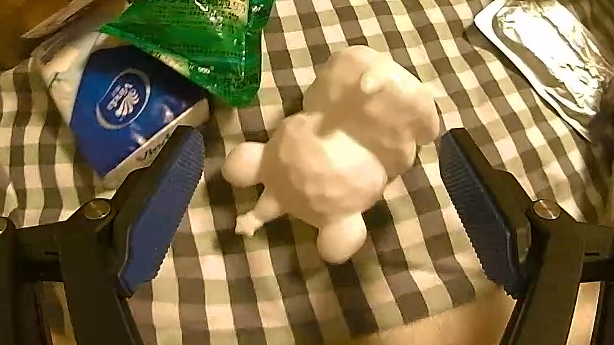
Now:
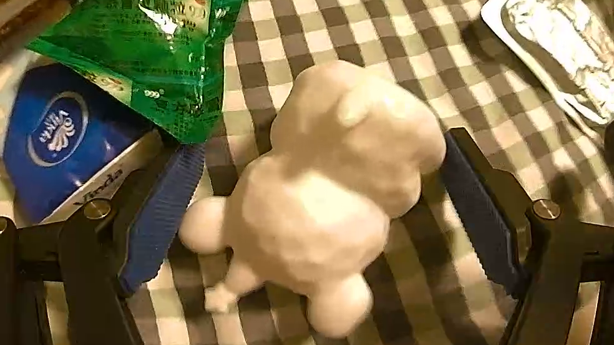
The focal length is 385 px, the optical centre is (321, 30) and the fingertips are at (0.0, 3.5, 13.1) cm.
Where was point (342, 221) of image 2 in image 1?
[354, 166]
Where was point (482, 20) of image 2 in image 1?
[474, 25]
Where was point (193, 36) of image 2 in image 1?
[237, 26]
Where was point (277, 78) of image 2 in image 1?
[300, 63]
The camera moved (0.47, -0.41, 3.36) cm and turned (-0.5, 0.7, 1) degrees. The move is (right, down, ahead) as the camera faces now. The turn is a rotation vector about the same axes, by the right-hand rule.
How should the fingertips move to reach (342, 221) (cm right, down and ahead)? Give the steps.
Same point in image 1: (354, 166)
Lens distortion: too large to triangulate
Estimated depth ≈ 8.2 cm
Right of the camera ≈ 0.5 cm
Down from the camera ≈ 4.4 cm
Offset = (right, down, depth) - fingertips = (0.5, 4.4, 8.2) - (0.0, 3.5, 13.1) = (0.5, 0.9, -4.9) cm
Between the fingers? maybe
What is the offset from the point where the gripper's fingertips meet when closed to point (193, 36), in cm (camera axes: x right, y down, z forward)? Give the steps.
Same point in image 1: (237, 26)
Lens distortion: small
With the camera's turn undone = (237, 26) rotated by (0.5, -0.7, -1) degrees = (232, 24)
Parallax in x = 232 - 193 = 39 px
Pixels from centre = 232 - 321 = -89 px
Depth = (focal length × move right - pixels from centre × move ahead) / parallax = (385 × 0.47 - (-89) × 3.36) / 39 = (180.95 - (-299.04)) / 39 = 479.99 / 39 = 12.3 cm
Right of the camera = (x - centre x) × depth / focal length = (193 - 321) × 12.3 / 385 = -4.1 cm
Down from the camera = (y - centre y) × depth / focal length = (36 - 30) × 12.3 / 385 = 0.2 cm
Offset = (right, down, depth) - fingertips = (-4.1, 0.2, 12.3) - (0.0, 3.5, 13.1) = (-4.1, -3.3, -0.8) cm
Between the fingers? no
